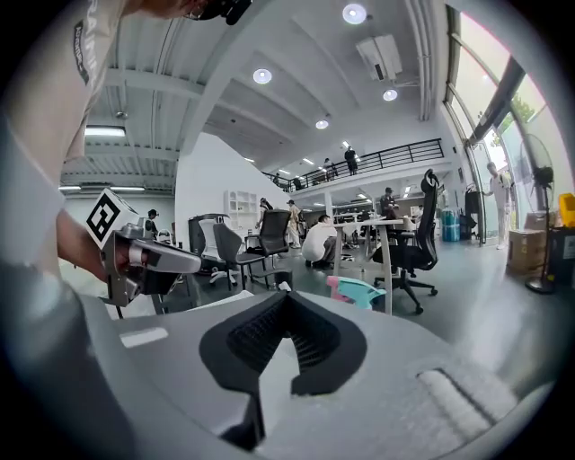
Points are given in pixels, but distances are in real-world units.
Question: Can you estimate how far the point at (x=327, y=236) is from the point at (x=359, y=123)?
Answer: 5.78 m.

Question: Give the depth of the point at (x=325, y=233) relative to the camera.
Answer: 2.12 m.

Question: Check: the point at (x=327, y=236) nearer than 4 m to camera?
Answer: Yes.

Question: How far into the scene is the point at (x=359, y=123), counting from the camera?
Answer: 4.59 m.

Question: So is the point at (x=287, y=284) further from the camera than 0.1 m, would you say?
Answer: Yes.

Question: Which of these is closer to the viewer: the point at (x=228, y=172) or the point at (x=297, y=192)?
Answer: The point at (x=228, y=172).

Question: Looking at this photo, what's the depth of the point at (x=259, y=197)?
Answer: 4.39 m.

